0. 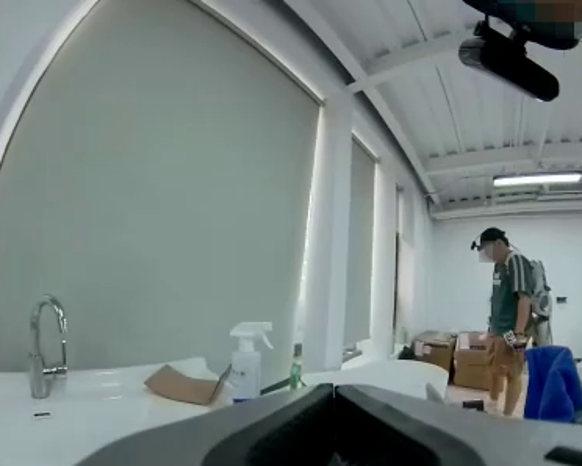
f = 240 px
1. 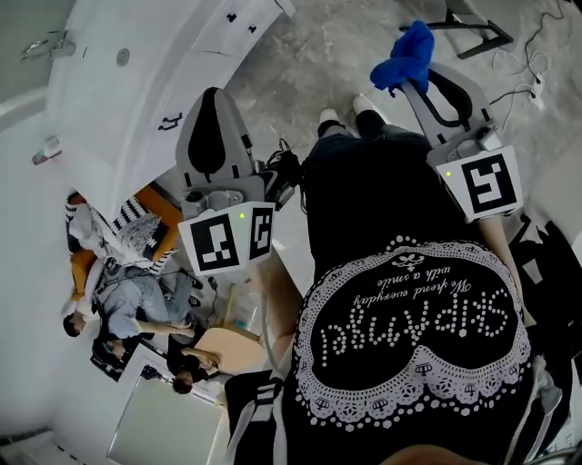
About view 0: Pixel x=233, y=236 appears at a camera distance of one hundred eleven centimetres.
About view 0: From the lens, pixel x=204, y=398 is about fifty-four centimetres away.
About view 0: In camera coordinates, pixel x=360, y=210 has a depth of two hundred eight centimetres.
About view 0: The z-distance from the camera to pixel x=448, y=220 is three hundred thirty-four centimetres.
